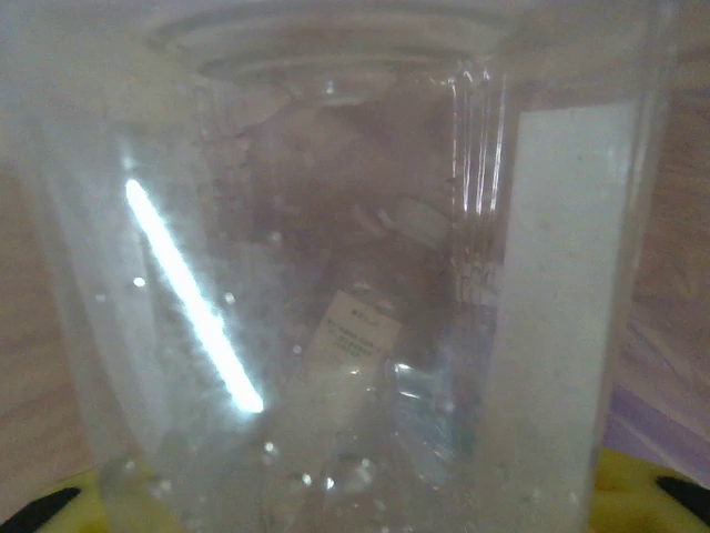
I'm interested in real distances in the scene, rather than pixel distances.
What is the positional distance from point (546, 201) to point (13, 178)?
32.7 centimetres

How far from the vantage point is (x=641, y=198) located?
0.25 metres

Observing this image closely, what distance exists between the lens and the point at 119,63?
0.871 feet

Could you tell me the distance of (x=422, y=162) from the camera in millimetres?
270

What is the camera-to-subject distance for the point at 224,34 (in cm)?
26.1

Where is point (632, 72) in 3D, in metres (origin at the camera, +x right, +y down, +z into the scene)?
(0.164, -0.116, 0.256)

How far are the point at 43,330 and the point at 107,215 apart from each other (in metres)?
0.08

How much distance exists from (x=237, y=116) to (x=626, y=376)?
287mm

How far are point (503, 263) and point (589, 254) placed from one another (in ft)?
0.17

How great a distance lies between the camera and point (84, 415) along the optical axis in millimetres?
271

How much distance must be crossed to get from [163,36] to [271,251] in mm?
147

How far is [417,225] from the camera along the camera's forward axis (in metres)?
0.27

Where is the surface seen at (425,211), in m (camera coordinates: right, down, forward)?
(0.042, -0.035, 0.270)

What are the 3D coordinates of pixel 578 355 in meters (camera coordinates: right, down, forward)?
(0.131, 0.053, 0.255)

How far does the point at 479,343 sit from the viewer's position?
10.32 inches

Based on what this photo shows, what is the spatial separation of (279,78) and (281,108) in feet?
0.07

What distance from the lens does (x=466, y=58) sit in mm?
269

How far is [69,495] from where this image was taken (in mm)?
67
